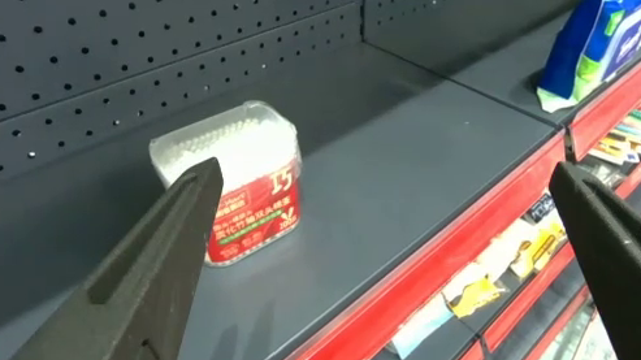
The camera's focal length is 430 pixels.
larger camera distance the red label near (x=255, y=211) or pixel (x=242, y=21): pixel (x=242, y=21)
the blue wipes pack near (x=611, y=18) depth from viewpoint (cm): 38
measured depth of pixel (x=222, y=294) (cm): 31
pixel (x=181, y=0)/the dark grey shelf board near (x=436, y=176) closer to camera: dark grey shelf board near (x=436, y=176)
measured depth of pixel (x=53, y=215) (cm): 40
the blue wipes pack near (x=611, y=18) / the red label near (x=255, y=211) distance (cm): 37
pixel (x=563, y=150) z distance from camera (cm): 42
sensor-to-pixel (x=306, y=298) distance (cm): 30
